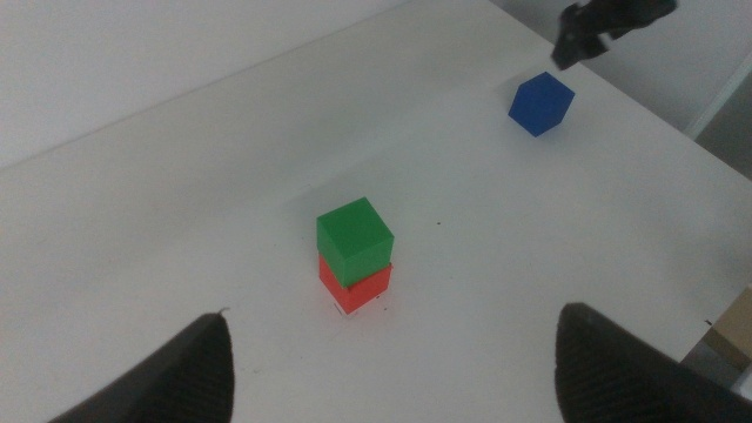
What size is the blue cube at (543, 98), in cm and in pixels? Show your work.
True size ≈ 7.0 cm
Endpoints: (522, 126), (558, 80)
Apparent size = √((558 − 522)² + (126 − 80)²) = 58 px
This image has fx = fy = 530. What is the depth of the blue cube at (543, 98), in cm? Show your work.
Distance from the camera = focal length × true size / apparent size = 530 × 7.0 / 58 = 64.0 cm
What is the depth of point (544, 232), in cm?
61.0
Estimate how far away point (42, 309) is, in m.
0.515
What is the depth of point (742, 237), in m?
0.626
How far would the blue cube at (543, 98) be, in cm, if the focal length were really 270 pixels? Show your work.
Distance from the camera = focal length × true size / apparent size = 270 × 7.0 / 58 = 32.6 cm
